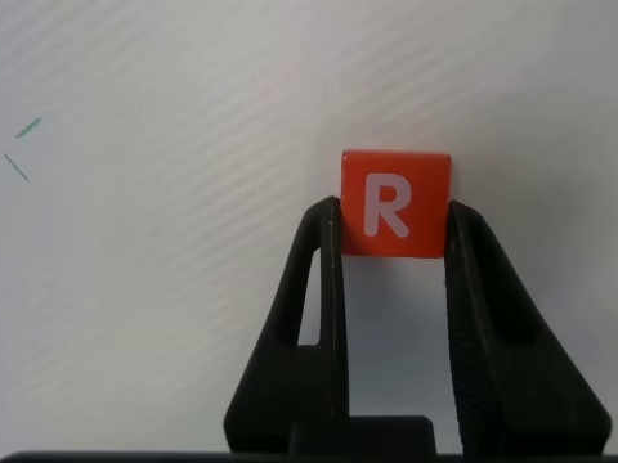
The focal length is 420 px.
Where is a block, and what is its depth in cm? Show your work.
Pixel: (394, 180)
Opposite edges: (342, 202), (447, 206)
Size in the image = √((447 − 342)² + (206 − 202)²) = 105 px
Physical size ≈ 2.9 cm
Depth = focal length × physical size / size in the image = 420 × 2.9 / 105 = 11.6 cm
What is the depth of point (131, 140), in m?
0.127
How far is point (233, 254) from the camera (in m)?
0.135
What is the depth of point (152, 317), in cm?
14.1
